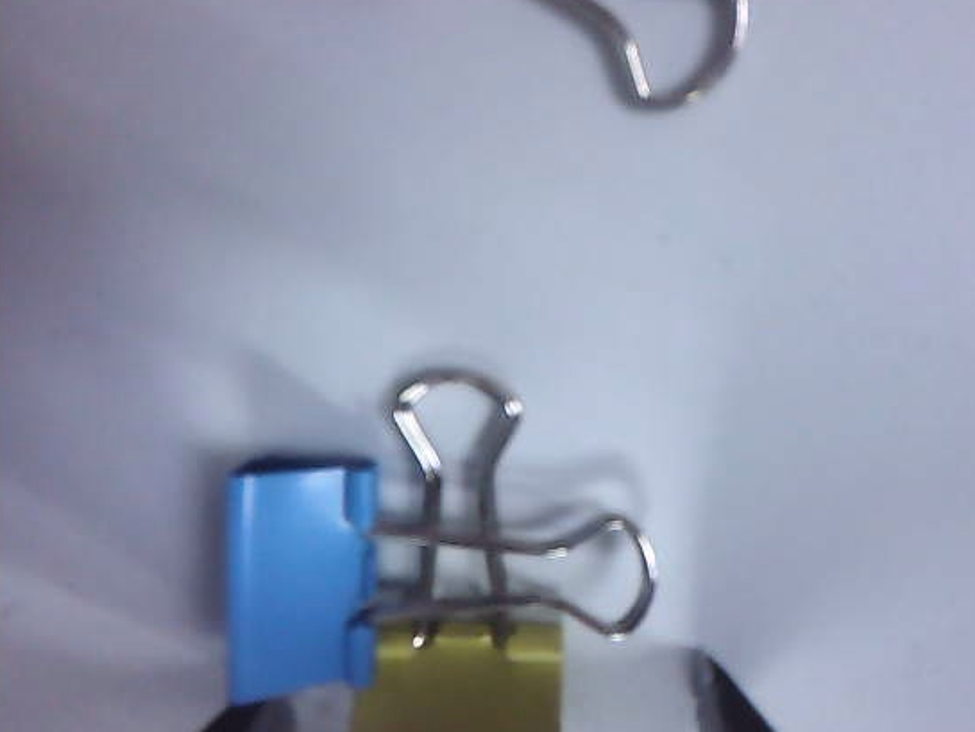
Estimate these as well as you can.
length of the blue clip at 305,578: 3 cm
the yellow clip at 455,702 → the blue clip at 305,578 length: 2 cm
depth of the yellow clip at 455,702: 10 cm
